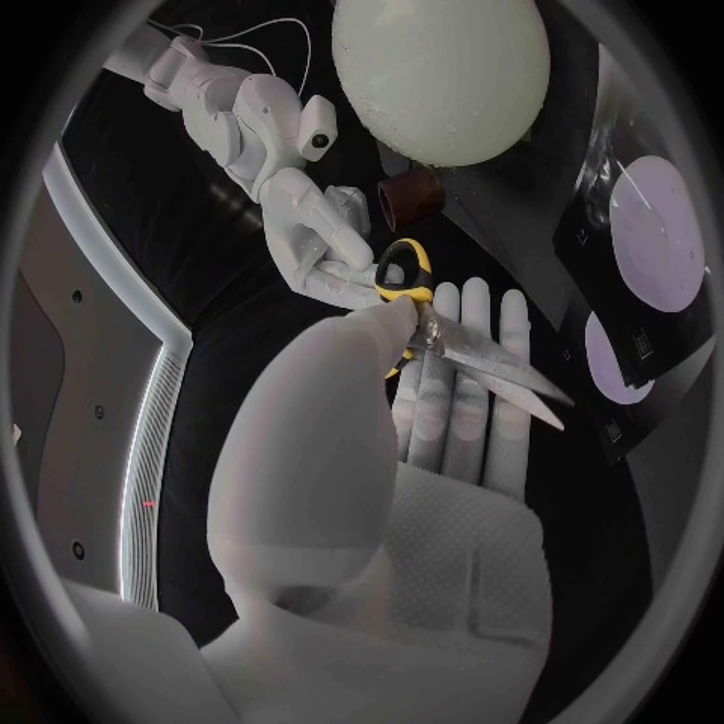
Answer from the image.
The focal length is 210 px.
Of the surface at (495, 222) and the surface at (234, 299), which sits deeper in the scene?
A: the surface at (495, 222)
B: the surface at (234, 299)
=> B
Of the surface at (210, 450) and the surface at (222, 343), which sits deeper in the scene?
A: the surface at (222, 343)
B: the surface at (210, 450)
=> A
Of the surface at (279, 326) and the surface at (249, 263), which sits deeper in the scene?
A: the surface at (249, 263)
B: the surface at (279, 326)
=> A
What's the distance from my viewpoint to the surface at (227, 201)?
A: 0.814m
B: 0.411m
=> A
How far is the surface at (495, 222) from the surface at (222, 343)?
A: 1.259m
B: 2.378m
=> A
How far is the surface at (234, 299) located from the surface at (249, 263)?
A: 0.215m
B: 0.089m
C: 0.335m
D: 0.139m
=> A
